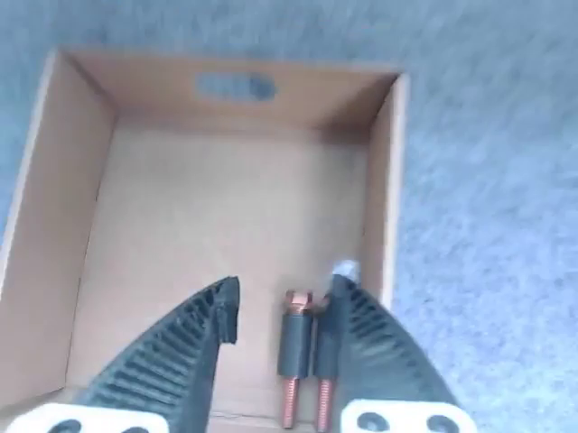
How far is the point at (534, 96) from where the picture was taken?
Maybe 26.2 centimetres.

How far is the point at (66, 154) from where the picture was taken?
Maybe 23.3 centimetres.

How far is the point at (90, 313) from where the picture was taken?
Maybe 25.5 centimetres.

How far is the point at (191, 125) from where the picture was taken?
Maybe 27.2 centimetres.

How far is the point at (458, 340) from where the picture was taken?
Maybe 23.6 centimetres.

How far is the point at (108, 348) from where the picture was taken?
Maybe 25.1 centimetres.

